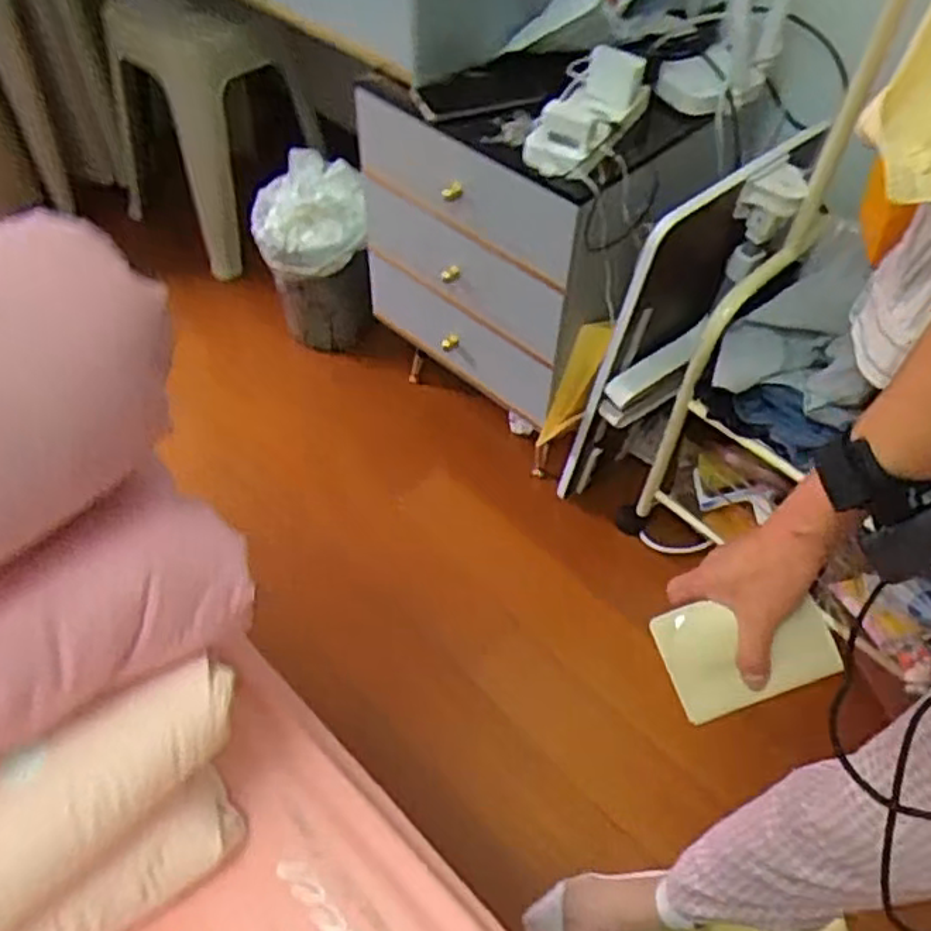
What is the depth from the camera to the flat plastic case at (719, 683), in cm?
57.9
